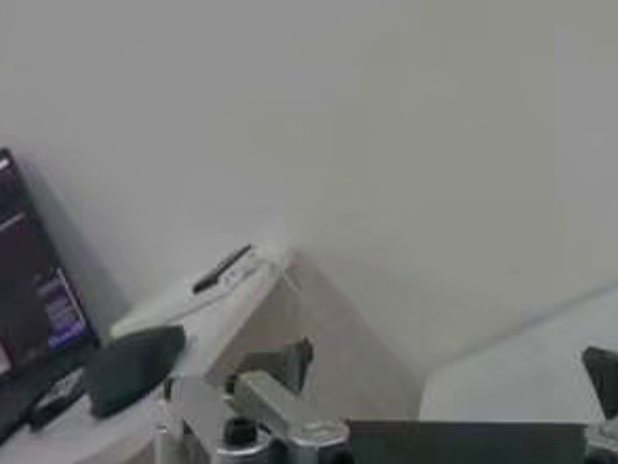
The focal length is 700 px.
Which is nearer in depth, the point at [536, 384] or the point at [315, 235]? Reply in plain English.
The point at [536, 384] is closer to the camera.
Which is nearer in depth, the point at [437, 150] or the point at [22, 211]? Reply in plain English.
The point at [437, 150] is closer to the camera.
Which is nearer in depth, the point at [513, 372] or the point at [150, 391]? Reply in plain English.
The point at [150, 391] is closer to the camera.
